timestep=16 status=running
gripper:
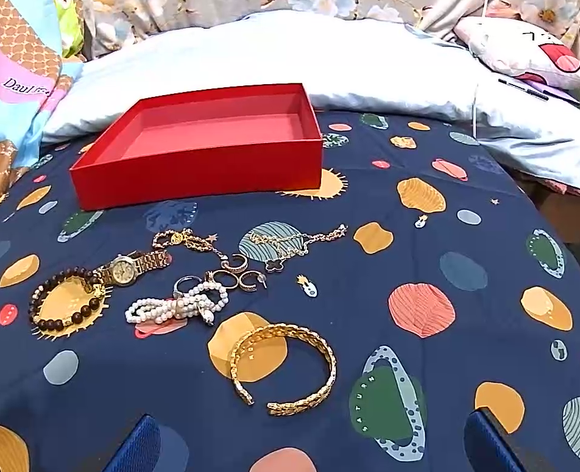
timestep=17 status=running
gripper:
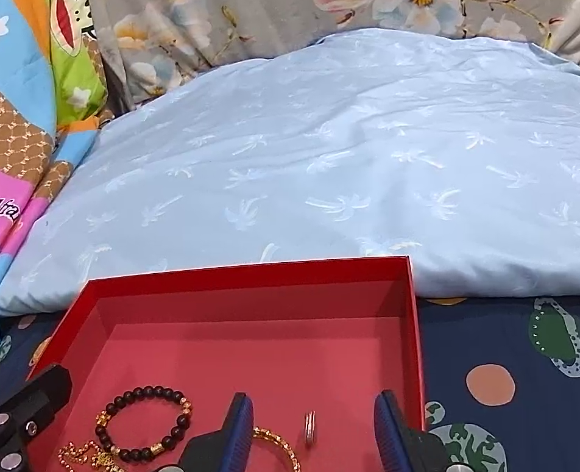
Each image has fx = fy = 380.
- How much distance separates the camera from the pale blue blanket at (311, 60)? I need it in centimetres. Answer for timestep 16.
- approx. 73.7 cm
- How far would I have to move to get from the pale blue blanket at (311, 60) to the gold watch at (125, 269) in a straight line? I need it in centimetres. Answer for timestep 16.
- approx. 63.9 cm
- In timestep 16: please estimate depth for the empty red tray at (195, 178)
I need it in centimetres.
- approx. 33.4 cm
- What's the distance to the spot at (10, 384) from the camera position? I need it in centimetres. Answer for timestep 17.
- approx. 26.3 cm
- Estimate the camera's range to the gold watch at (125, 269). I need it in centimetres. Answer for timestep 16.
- approx. 26.1 cm
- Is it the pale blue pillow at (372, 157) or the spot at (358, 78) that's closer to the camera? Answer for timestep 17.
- the pale blue pillow at (372, 157)
